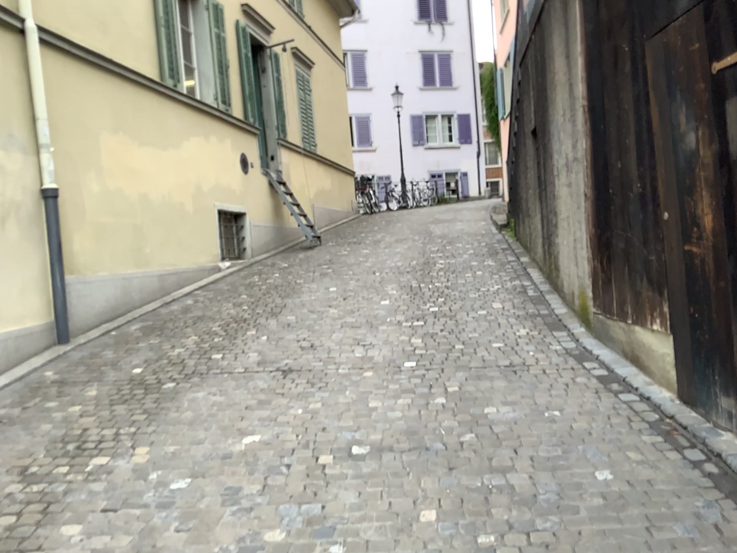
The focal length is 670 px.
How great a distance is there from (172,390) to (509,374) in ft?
7.70

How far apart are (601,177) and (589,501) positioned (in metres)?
2.72

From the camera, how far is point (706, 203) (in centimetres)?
340

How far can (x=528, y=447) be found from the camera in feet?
11.4

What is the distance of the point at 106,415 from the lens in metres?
4.31

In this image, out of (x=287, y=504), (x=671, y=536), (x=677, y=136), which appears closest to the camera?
(x=671, y=536)

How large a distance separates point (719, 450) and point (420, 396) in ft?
5.58

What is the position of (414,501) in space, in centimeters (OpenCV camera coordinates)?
(20, 100, 297)

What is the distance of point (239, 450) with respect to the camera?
361cm

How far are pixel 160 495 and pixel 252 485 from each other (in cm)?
43

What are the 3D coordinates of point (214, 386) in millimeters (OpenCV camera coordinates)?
(-1083, 777, 4718)

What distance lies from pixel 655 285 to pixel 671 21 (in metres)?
1.51

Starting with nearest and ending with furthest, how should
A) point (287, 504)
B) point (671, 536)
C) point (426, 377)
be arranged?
point (671, 536) < point (287, 504) < point (426, 377)

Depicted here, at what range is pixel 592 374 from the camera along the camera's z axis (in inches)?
177

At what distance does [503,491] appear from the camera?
3.02 m

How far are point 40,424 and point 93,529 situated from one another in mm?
1705

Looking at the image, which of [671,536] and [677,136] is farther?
[677,136]

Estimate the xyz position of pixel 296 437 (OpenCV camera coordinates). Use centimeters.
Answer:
(-40, 90, 375)

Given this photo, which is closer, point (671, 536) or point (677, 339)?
point (671, 536)

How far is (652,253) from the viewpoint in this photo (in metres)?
4.09

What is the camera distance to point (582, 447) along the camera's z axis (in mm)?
3435

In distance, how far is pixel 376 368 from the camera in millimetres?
4926
